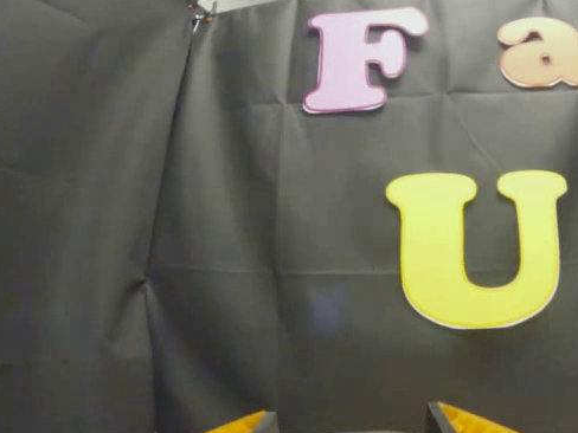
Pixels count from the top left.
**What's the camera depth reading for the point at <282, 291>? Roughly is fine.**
approximately 78 centimetres

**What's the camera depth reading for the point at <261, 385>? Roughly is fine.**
approximately 74 centimetres

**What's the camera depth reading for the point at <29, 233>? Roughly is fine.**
approximately 63 centimetres

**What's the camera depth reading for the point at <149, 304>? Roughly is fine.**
approximately 85 centimetres

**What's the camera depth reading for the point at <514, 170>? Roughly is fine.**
approximately 65 centimetres

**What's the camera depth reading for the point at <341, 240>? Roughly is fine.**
approximately 76 centimetres

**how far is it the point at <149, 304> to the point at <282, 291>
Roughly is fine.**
approximately 34 centimetres

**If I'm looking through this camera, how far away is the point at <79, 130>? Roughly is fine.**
approximately 76 centimetres

